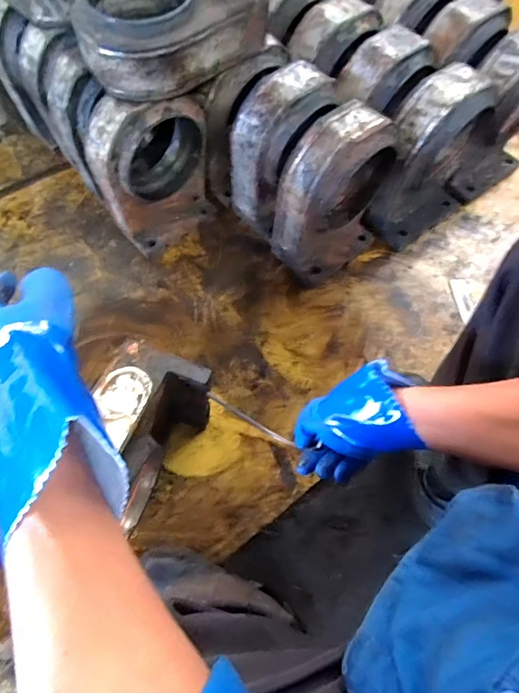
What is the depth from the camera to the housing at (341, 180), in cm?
85.1
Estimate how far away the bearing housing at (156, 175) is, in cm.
87.3
